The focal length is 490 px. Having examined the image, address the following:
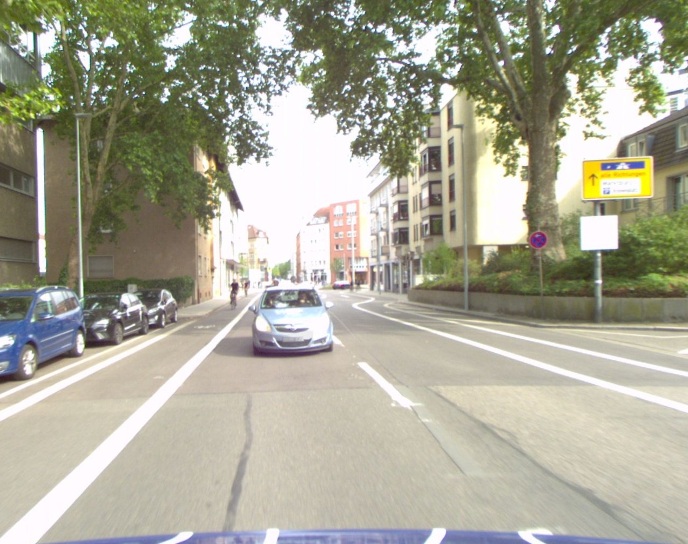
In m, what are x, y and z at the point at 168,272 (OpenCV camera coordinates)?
(-12.15, 0.04, 32.04)

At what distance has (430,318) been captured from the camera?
21558 mm

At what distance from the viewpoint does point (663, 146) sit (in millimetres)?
33345

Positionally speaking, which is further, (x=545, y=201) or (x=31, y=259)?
(x=31, y=259)

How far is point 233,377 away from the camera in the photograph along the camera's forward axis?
8.35 metres

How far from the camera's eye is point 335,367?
9.54 m

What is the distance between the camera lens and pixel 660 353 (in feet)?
39.6

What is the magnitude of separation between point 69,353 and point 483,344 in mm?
10088

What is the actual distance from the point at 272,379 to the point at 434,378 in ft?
8.98

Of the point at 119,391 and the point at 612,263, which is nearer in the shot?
the point at 119,391

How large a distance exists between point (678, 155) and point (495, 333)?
894 inches

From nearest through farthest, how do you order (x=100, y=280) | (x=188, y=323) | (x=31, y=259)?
(x=188, y=323), (x=31, y=259), (x=100, y=280)

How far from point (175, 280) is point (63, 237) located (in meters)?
10.4

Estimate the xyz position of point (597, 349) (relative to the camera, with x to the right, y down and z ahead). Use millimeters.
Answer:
(5844, 1877, 12725)

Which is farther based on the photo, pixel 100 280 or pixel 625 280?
pixel 100 280

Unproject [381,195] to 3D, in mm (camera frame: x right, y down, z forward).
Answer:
(3891, -9338, 62043)

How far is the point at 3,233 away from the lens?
2258cm

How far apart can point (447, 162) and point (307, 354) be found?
1185 inches

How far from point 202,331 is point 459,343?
8.66 meters

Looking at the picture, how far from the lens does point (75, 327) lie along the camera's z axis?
10382mm

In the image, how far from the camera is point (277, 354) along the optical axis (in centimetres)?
956

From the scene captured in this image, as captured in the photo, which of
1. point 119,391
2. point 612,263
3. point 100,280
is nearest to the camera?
point 119,391

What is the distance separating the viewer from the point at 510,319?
65.4 ft
